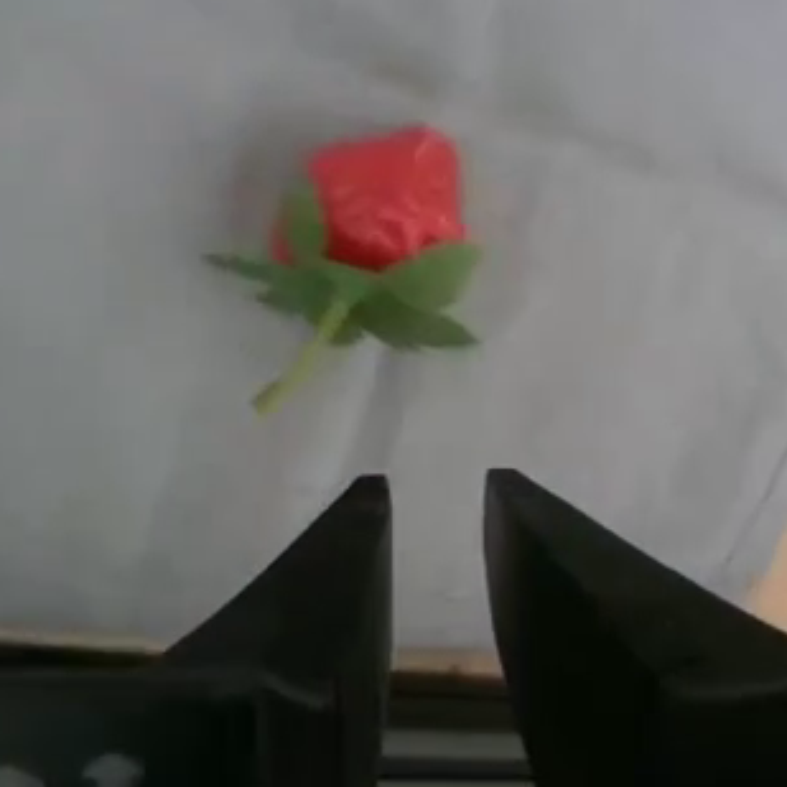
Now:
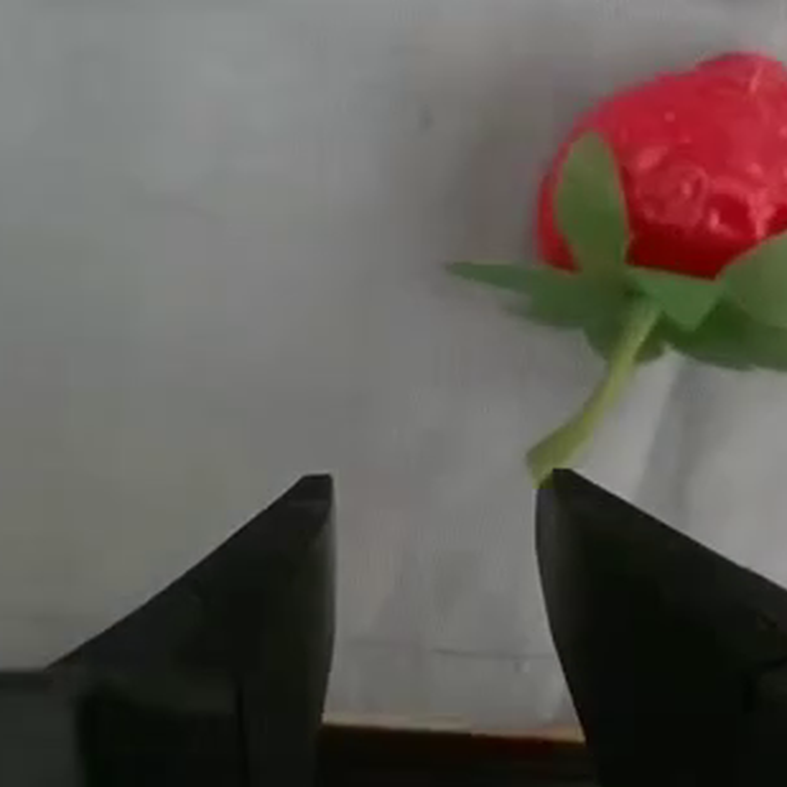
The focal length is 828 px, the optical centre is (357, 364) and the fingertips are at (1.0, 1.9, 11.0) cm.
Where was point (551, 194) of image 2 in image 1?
[282, 213]
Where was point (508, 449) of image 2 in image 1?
[246, 403]
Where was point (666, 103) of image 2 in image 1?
[358, 155]
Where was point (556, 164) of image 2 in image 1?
[287, 192]
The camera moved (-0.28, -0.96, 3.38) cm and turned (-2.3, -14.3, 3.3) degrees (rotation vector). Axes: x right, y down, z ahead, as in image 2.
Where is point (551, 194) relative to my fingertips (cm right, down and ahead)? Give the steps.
Match in image 1: (282, 213)
Lens distortion: small
Without the rotation = (282, 213) rotated by (2.3, 14.3, -3.3) degrees = (480, 176)
Disparity in x = 480 - 551 = -71 px
Pixels from centre = 480 - 357 = 123 px
Depth = (focal length * move right - pixels from centre * move ahead) / disparity = (828 * (-0.28) - 123 * 3.38) / (-71) = (-231.84 - 415.74) / (-71) = -647.58 / (-71) = 9.1 cm
Right of the camera = (x - centre x) * depth / focal length = (551 - 357) * 9.1 / 828 = 2.1 cm
Down from the camera = (y - centre y) * depth / focal length = (194 - 364) * 9.1 / 828 = -1.9 cm
From the fingertips = (right, down, depth) - fingertips = (2.1, -1.9, 9.1) - (1.0, 1.9, 11.0) = (1.1, -3.8, -1.9) cm
Between the fingers? no
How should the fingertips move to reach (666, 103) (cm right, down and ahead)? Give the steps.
Match in image 1: (358, 155)
Lens distortion: small
Without the rotation = (358, 155) rotated by (2.3, 14.3, -3.3) degrees = (556, 106)
Disparity in x = 556 - 666 = -110 px
Pixels from centre = 556 - 357 = 199 px
Depth = (focal length * move right - pixels from centre * move ahead) / disparity = (828 * (-0.28) - 199 * 3.38) / (-110) = (-231.84 - 672.62) / (-110) = -904.46 / (-110) = 8.2 cm
Right of the camera = (x - centre x) * depth / focal length = (666 - 357) * 8.2 / 828 = 3.1 cm
Down from the camera = (y - centre y) * depth / focal length = (103 - 364) * 8.2 / 828 = -2.6 cm
From the fingertips = (right, down, depth) - fingertips = (3.1, -2.6, 8.2) - (1.0, 1.9, 11.0) = (2.1, -4.5, -2.8) cm
Between the fingers? no
